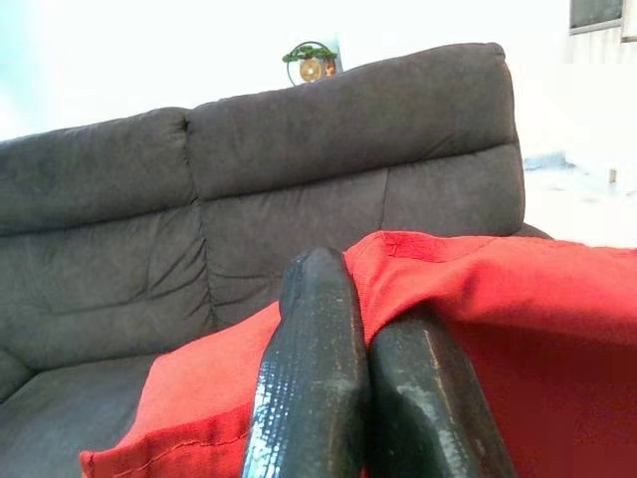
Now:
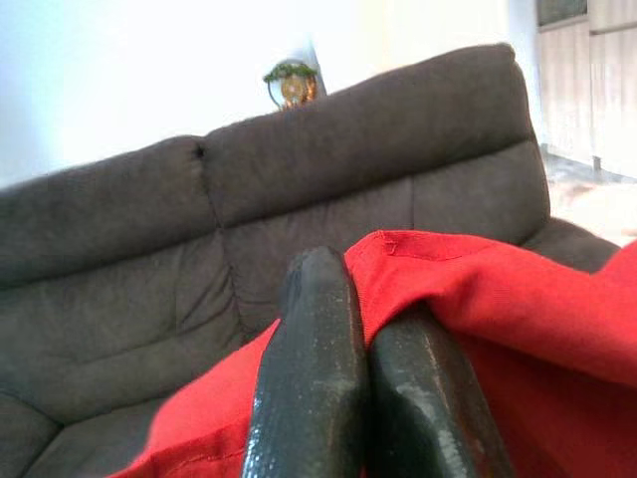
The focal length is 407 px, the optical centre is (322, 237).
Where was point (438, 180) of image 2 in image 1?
[413, 175]
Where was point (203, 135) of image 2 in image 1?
[191, 109]
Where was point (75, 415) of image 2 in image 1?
[46, 363]
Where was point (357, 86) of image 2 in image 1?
[342, 73]
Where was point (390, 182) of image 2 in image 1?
[365, 173]
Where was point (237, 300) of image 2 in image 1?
[207, 272]
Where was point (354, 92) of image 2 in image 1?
[338, 79]
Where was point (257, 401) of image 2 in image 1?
on the gripper
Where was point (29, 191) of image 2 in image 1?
[20, 147]
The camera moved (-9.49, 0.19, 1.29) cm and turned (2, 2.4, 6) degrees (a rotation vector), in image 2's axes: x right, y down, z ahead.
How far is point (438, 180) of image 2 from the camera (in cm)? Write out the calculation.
Match in image 1: (413, 175)
Lens distortion: small
Without the rotation = (413, 175) rotated by (-2, -2.4, -6) degrees = (389, 182)
Shift in x = 389 - 438 = -49 px
Pixels from centre = 389 - 322 = 67 px
Depth = (focal length × move right - pixels from centre × move ahead) / shift = (407 × (-9.49) - 67 × 1.29) / (-49) = (-3862.43 - 86.43) / (-49) = -3948.86 / (-49) = 80.6 cm
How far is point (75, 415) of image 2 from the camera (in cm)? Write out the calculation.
Match in image 1: (46, 363)
Lens distortion: small
Without the rotation = (46, 363) rotated by (-2, -2.4, -6) degrees = (33, 413)
Shift in x = 33 - 75 = -42 px
Pixels from centre = 33 - 322 = -289 px
Depth = (focal length × move right - pixels from centre × move ahead) / shift = (407 × (-9.49) - (-289) × 1.29) / (-42) = (-3862.43 - (-372.81)) / (-42) = -3489.62 / (-42) = 83.1 cm
